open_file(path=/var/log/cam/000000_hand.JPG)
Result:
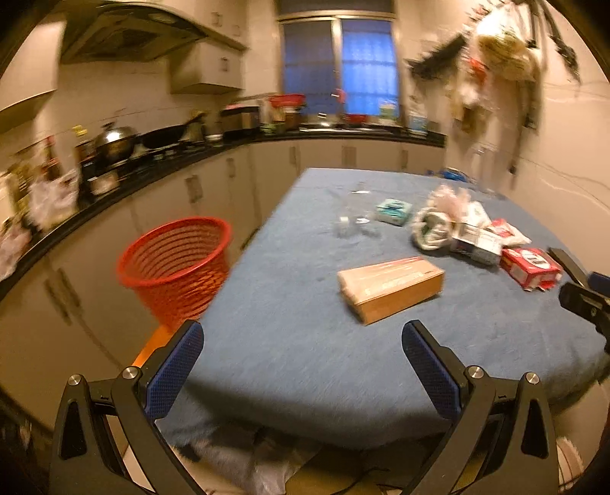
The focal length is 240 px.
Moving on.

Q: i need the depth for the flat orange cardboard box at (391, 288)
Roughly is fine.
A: About 21 centimetres from the camera.
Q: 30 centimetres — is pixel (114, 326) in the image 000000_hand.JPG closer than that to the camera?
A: No.
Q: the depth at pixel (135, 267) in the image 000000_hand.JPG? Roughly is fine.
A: I'd estimate 34 centimetres.
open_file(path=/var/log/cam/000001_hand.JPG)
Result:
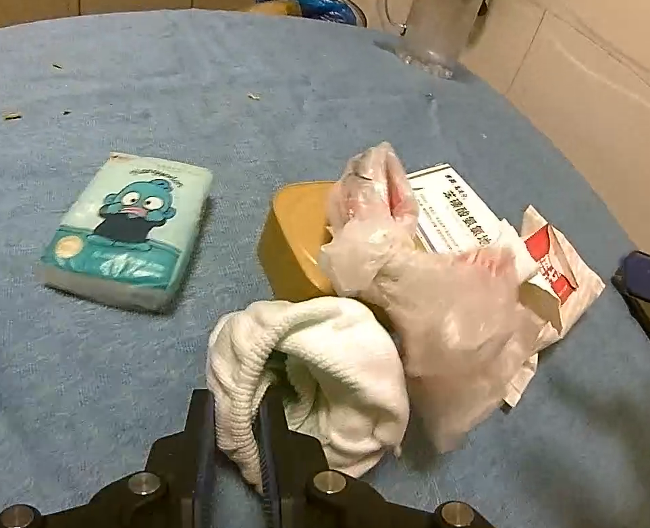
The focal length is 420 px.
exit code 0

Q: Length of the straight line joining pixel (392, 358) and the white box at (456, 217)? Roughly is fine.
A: 11 centimetres or so.
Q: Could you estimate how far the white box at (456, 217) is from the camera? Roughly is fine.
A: Roughly 20 centimetres from the viewpoint.
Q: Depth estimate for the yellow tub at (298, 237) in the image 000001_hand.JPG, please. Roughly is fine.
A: Roughly 16 centimetres from the viewpoint.
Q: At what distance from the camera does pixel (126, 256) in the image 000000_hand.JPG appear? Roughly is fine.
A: I'd say 33 centimetres.
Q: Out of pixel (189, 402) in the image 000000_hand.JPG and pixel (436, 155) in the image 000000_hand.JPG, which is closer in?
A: Pixel (189, 402) in the image 000000_hand.JPG, by the look of it.
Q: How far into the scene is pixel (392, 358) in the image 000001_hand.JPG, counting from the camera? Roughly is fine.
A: I'd say 11 centimetres.
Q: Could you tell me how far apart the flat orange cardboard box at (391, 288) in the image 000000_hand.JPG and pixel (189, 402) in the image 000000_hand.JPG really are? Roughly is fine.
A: About 22 centimetres, straight-line.
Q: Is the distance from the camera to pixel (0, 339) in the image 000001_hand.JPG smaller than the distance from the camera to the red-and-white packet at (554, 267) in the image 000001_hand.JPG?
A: Yes.
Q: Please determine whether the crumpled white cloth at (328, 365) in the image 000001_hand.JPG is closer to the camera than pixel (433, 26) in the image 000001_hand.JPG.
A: Yes.
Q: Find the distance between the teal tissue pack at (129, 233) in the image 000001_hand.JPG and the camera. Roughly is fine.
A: That's 15 centimetres.
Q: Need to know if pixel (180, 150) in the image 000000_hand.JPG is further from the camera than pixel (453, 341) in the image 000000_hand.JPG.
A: Yes.
